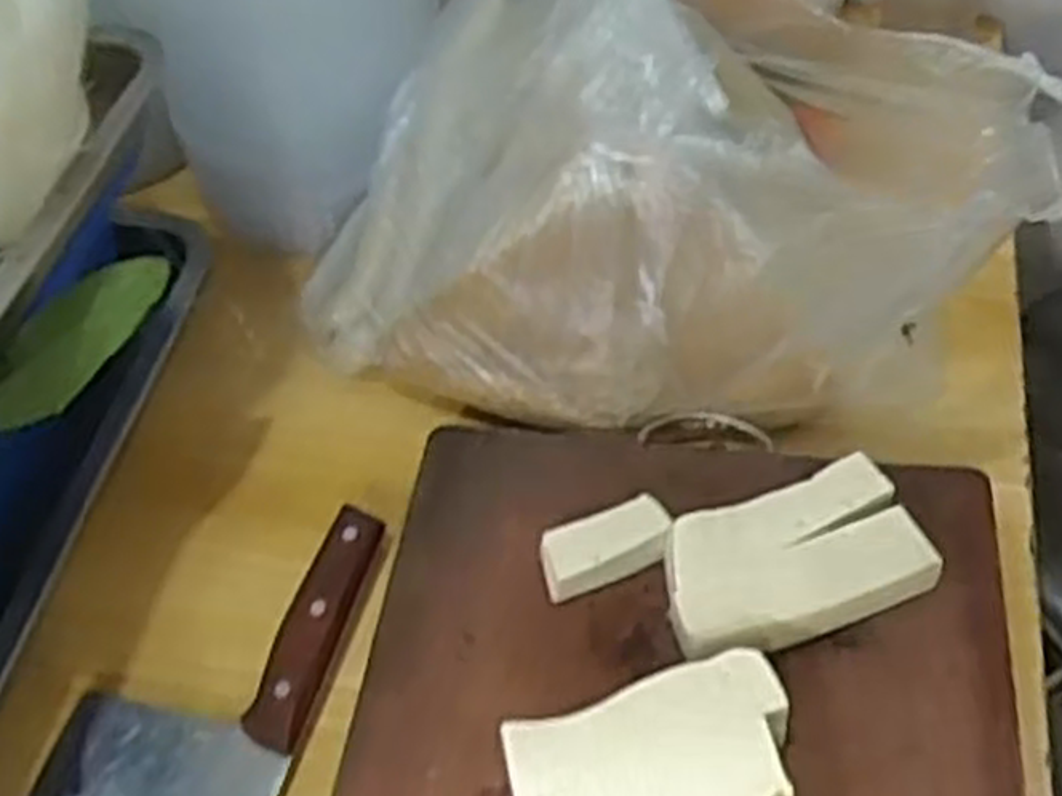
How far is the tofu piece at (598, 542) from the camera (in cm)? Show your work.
Edge pixels: (542, 571), (672, 522)
Real span ≈ 6.8 cm
Apparent span = √((672 − 542)² + (571 − 522)²) = 139 px
Focal length ≈ 1210 px
Depth = focal length × real span / apparent span = 1210 × 6.8 / 139 = 59.2 cm
